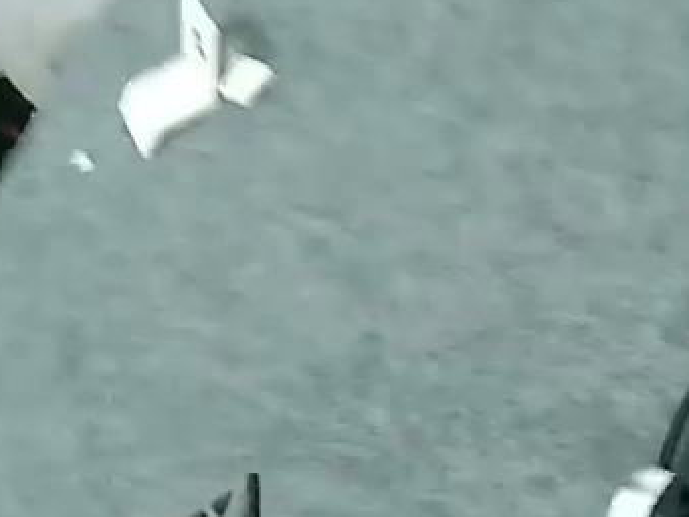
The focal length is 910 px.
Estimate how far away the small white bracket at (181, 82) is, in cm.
38.5
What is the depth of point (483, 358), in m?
0.280
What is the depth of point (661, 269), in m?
0.267
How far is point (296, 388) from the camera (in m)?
0.306
